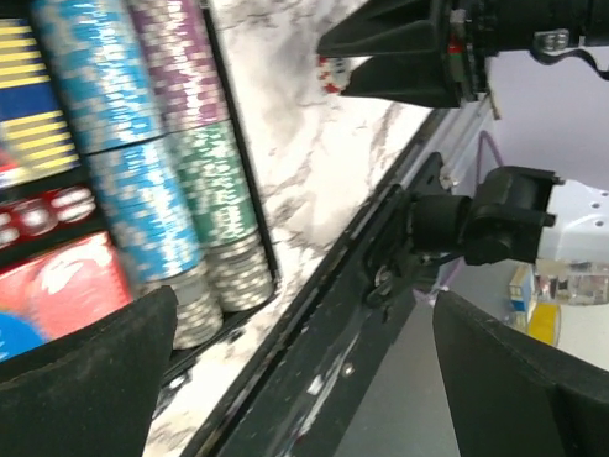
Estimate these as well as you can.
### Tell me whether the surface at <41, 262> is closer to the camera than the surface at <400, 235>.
Yes

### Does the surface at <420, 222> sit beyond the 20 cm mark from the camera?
Yes

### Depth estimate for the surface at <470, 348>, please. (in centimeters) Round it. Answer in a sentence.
From where the picture was taken, the surface at <470, 348> is about 11 cm away.

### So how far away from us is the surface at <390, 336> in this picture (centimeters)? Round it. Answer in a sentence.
The surface at <390, 336> has a depth from the camera of 51 cm.

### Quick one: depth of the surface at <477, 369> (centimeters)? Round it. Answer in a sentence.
From where the picture was taken, the surface at <477, 369> is about 11 cm away.

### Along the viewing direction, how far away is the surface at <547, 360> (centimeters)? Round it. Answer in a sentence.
Measured from the camera, the surface at <547, 360> is 9 cm away.

